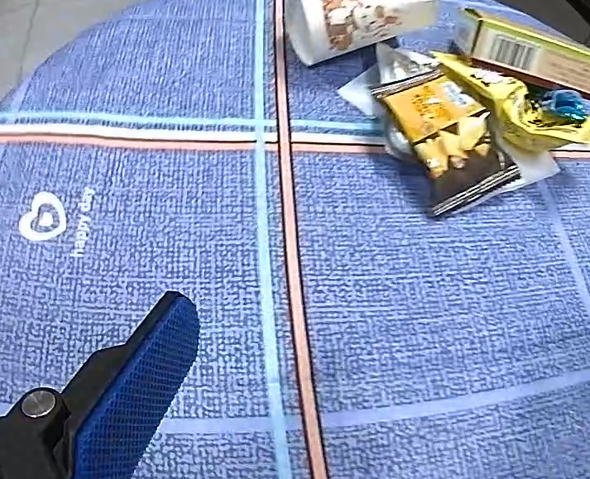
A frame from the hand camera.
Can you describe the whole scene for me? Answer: A table with a rounded edge is covered by a blue cloth with light blue, white and salmon stripes. A printed white cup, shiny snack packets and a box with a barcode are gathered towards the top right. A blue and black gripper jaw reaches in from the bottom left, and most of the cloth in front of it is empty.
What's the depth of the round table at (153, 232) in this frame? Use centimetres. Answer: About 24.5 cm.
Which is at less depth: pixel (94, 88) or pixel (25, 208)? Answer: Pixel (25, 208).
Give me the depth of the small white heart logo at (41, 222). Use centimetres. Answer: About 23.9 cm.
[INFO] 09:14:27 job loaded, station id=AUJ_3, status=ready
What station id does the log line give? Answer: AUJ_3
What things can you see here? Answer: There is a blue checked tablecloth, a white cup with a cartoon print, some snack packets, a box with a barcode and part of a blue and black gripper.
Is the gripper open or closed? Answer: Only one blue and black jaw is in view, so it's not clear whether the gripper is open or closed.
